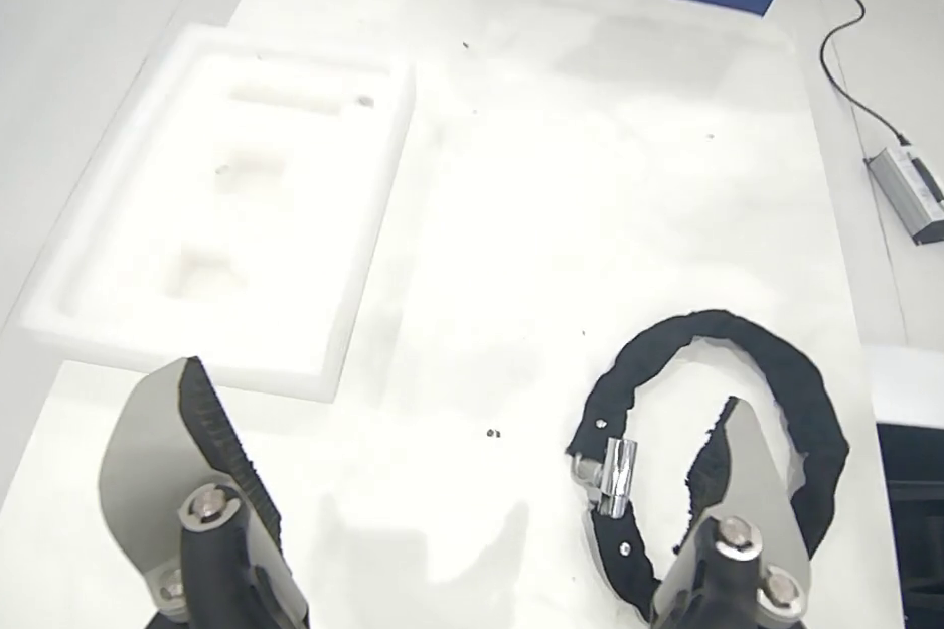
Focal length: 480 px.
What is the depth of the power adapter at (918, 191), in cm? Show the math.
Real size ≈ 12.9 cm
Edges: (895, 209), (934, 179)
Apparent size = √((934 − 895)² + (209 − 179)²) = 49 px
Distance = focal length × real size ÷ apparent size = 480 × 12.9 ÷ 49 = 126.4 cm
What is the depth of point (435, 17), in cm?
48.6
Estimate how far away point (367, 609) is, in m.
0.285
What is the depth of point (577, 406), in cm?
34.2
